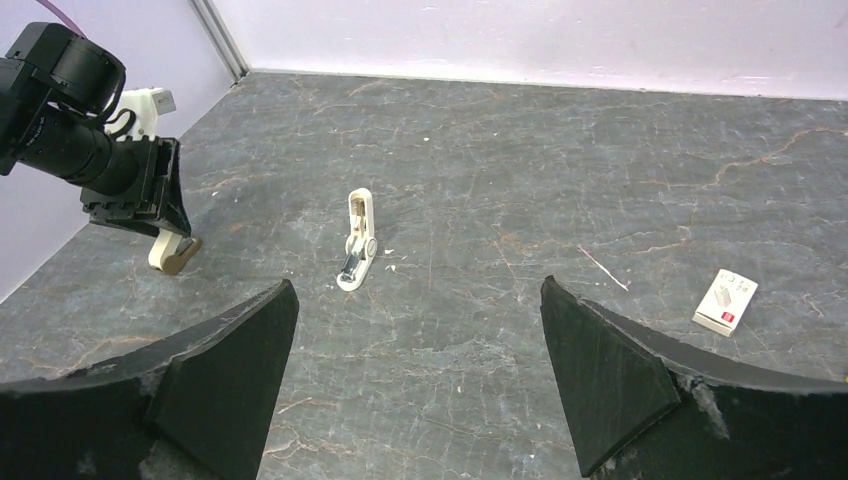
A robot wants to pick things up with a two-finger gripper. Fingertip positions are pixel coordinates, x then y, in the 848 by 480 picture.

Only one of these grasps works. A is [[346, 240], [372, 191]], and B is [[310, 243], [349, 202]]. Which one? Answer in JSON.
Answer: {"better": "A", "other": "misses"}

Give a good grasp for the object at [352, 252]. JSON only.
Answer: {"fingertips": [[334, 219], [388, 226]]}

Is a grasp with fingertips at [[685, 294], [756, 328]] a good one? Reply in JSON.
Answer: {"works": true}

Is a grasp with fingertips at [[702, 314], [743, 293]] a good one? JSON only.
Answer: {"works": false, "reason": "too_narrow"}

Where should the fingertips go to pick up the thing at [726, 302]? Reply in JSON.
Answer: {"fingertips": [[692, 291], [755, 320]]}

